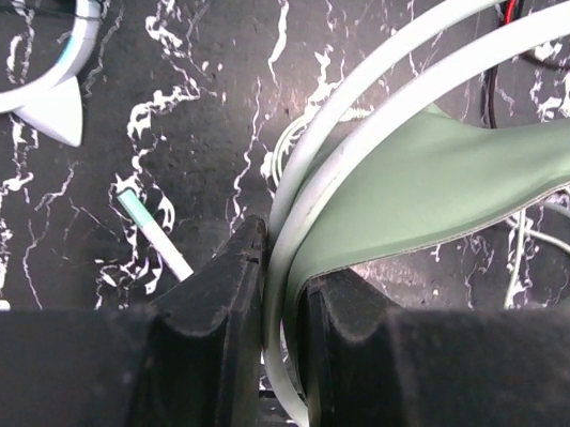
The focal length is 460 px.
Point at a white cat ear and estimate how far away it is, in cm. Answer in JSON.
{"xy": [52, 113], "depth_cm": 33.7}
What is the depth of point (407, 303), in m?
0.390
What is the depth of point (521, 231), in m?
0.395
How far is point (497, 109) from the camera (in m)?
0.391
